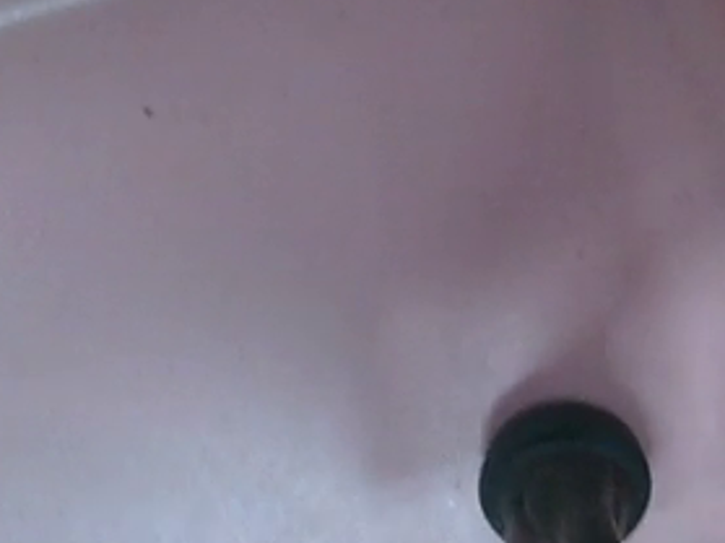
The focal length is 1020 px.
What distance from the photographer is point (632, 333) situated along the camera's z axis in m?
0.10

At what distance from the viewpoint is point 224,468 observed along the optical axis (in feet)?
0.37

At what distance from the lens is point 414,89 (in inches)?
3.71

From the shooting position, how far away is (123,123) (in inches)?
3.93

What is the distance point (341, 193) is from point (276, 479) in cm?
3.4

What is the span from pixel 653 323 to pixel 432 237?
0.02 metres

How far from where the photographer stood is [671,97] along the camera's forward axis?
9.1 centimetres

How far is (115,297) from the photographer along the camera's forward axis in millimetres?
107

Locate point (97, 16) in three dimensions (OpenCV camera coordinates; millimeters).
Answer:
(-23, -22, 96)

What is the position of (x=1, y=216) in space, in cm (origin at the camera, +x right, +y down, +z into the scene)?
(-3.4, -0.5, 10.5)

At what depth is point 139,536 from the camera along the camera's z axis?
118 mm

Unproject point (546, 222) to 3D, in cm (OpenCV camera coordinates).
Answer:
(1.8, -0.5, 9.7)

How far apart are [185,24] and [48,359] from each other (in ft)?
0.13

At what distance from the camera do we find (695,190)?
93 millimetres

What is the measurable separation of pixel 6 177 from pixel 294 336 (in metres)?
0.03

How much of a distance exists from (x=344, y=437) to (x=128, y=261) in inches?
1.11

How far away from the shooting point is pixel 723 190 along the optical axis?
0.09m
